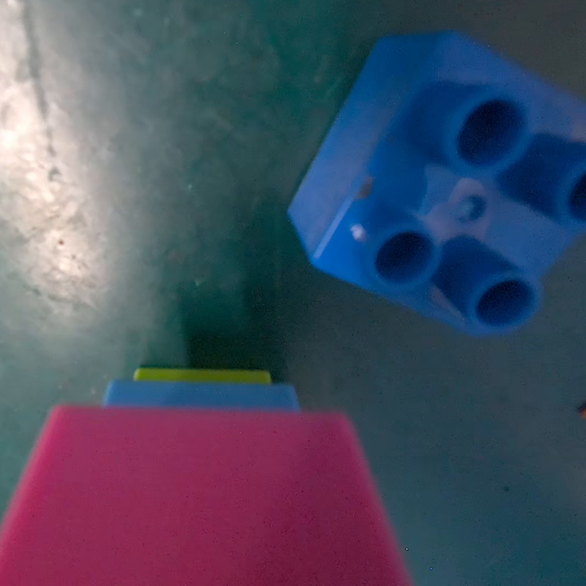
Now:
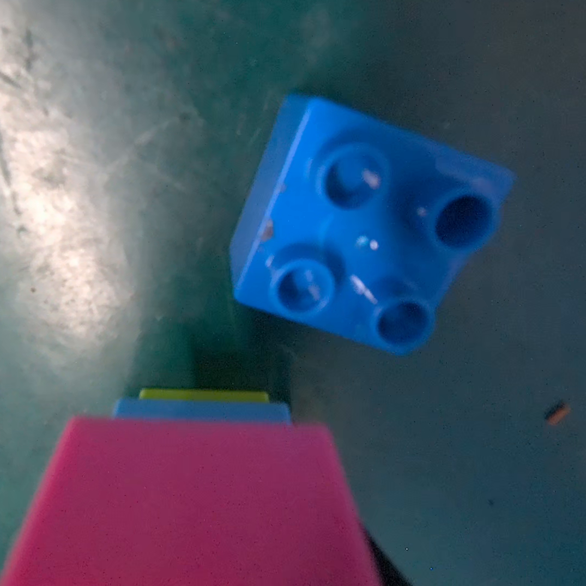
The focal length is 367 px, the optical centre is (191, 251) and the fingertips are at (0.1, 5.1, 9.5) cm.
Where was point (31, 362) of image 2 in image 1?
[51, 322]
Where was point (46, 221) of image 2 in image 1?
[83, 164]
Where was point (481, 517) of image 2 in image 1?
[491, 504]
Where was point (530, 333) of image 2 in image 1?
[583, 324]
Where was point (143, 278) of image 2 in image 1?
[185, 238]
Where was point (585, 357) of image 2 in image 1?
out of view
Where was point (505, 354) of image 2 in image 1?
[553, 343]
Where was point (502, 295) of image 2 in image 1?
[564, 282]
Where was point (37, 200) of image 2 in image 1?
[75, 139]
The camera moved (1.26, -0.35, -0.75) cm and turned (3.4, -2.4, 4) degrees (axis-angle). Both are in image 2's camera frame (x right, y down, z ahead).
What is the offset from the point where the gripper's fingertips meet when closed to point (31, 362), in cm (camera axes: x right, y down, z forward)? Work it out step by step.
Same point in image 1: (51, 322)
Lens distortion: small
Corrected for the turn = (51, 322) rotated by (-3.4, 2.4, -4) degrees = (73, 353)
Shift in x = 73 - 31 = 42 px
Pixels from centre = 73 - 191 = -118 px
Depth = (focal length · move right - pixels from centre · move ahead) / shift = (367 · 1.26 - (-118) · (-0.75)) / 42 = (462.42 - 88.5) / 42 = 373.92 / 42 = 8.9 cm
Right of the camera ≈ -3.9 cm
Down from the camera ≈ 2.5 cm
Offset = (right, down, depth) - fingertips = (-3.9, 2.5, 8.9) - (0.1, 5.1, 9.5) = (-4.0, -2.6, -0.6) cm
Between the fingers? no
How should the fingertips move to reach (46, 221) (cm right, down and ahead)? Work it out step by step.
Same point in image 1: (83, 164)
Lens distortion: small
Corrected for the turn = (83, 164) rotated by (-3.4, 2.4, -4) degrees = (96, 195)
Shift in x = 96 - 46 = 50 px
Pixels from centre = 96 - 191 = -95 px
Depth = (focal length · move right - pixels from centre · move ahead) / shift = (367 · 1.26 - (-95) · (-0.75)) / 50 = (462.42 - 71.25) / 50 = 391.17 / 50 = 7.8 cm
Right of the camera = (x - centre x) · depth / focal length = (46 - 191) · 7.8 / 367 = -3.1 cm
Down from the camera = (y - centre y) · depth / focal length = (221 - 251) · 7.8 / 367 = -0.6 cm
Offset = (right, down, depth) - fingertips = (-3.1, -0.6, 7.8) - (0.1, 5.1, 9.5) = (-3.2, -5.7, -1.7) cm
Between the fingers? no
